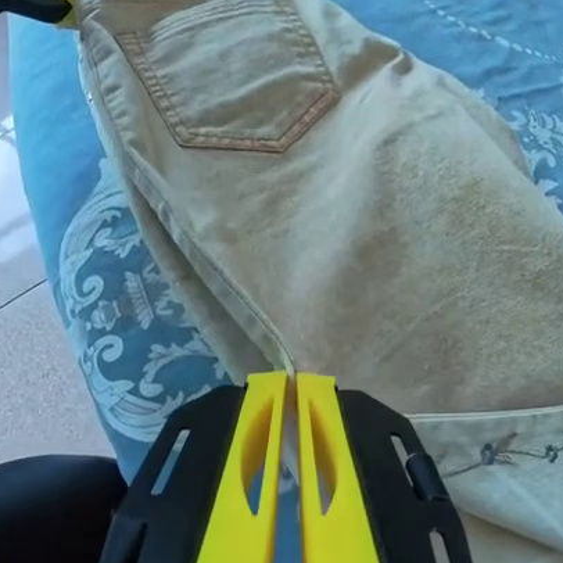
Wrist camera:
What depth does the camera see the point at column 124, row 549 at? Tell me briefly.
Maybe 6 cm.
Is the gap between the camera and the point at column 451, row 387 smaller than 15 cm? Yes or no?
No.
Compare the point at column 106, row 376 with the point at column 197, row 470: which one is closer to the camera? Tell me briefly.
That would be the point at column 197, row 470.
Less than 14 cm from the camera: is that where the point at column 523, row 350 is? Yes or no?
No.
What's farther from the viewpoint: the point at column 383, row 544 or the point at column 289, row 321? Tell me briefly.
My answer is the point at column 289, row 321.
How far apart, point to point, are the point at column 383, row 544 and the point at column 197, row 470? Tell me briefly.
About 4 cm apart.
